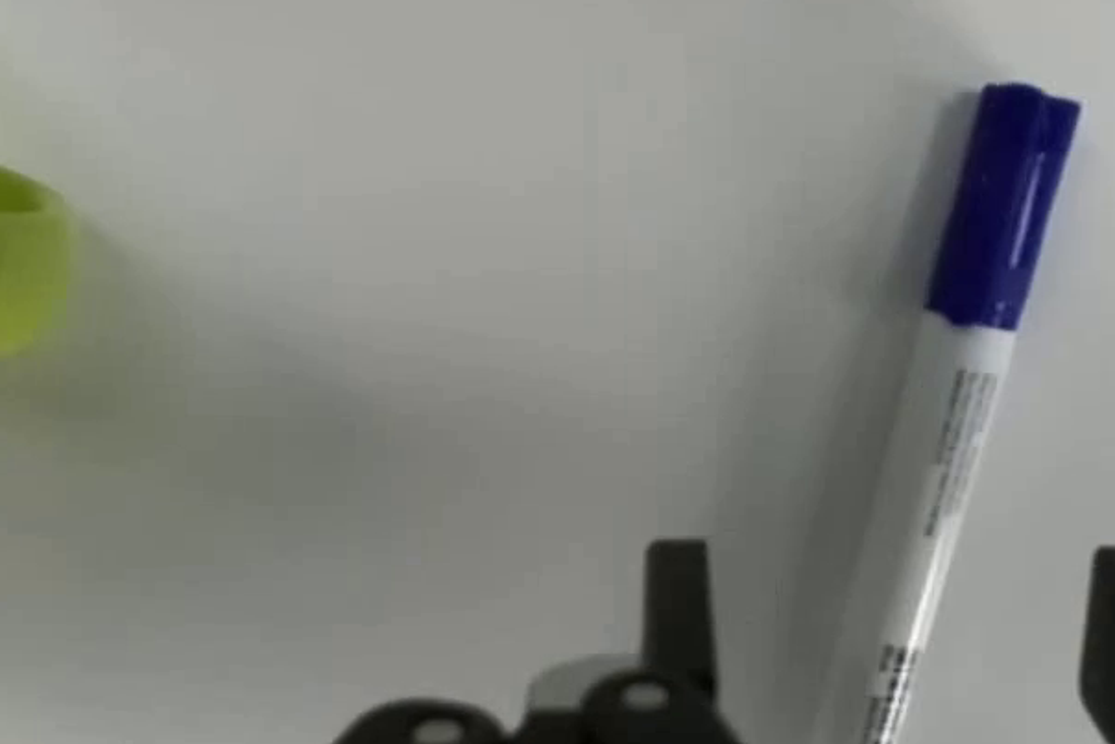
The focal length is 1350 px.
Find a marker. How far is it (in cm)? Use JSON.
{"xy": [1021, 132], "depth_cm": 21.2}
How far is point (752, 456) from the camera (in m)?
0.232
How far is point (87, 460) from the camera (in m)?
0.222
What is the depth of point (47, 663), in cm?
23.0
